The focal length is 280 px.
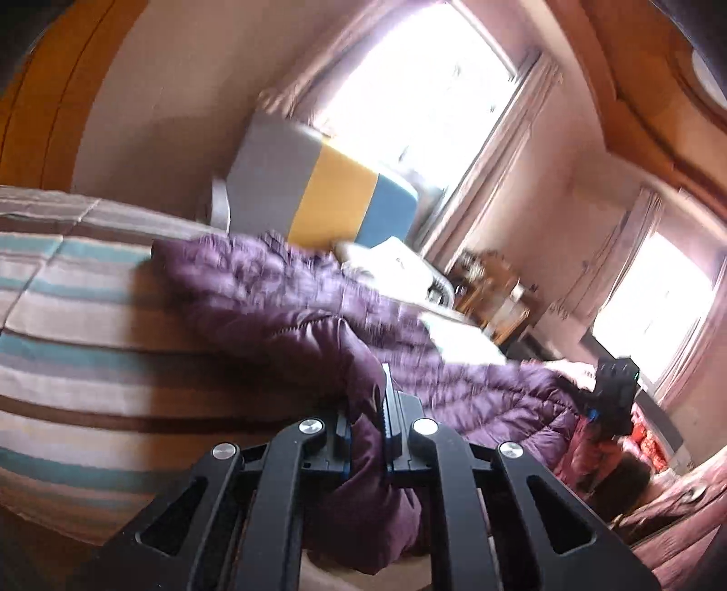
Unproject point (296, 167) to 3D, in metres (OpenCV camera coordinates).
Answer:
(-0.304, -0.635, 1.135)

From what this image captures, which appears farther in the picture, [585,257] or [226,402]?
[585,257]

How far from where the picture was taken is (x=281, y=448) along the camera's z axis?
0.069 metres

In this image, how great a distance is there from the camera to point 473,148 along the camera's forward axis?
1764 mm

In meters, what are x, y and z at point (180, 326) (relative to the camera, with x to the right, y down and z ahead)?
(-0.224, 0.024, 0.290)

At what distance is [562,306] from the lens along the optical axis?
105.99 inches

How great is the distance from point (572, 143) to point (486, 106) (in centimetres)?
160.1

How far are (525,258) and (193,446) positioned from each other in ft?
11.819

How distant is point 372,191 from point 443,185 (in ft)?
2.878

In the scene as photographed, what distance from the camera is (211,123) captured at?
3.315 ft

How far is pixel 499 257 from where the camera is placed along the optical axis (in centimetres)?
253.9

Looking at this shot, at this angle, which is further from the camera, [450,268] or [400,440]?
[450,268]

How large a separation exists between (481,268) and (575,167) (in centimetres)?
208.5

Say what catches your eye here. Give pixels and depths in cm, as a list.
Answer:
- cluttered wooden side table (495, 291): 189.2 cm

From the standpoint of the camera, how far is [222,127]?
3.458 feet

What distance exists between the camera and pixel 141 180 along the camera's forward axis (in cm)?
97.8

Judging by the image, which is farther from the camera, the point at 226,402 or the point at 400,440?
the point at 226,402

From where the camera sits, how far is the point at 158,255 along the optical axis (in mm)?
307
